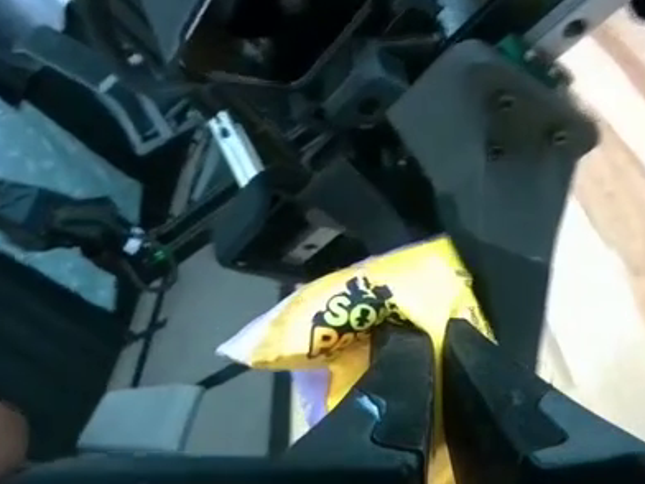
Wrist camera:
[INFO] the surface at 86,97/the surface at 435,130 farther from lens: The surface at 86,97
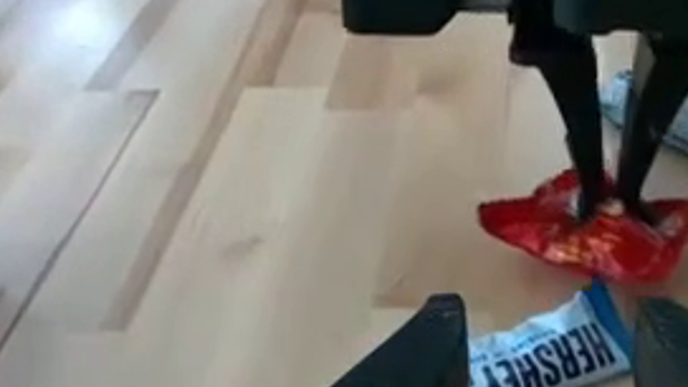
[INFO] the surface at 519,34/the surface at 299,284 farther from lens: The surface at 299,284
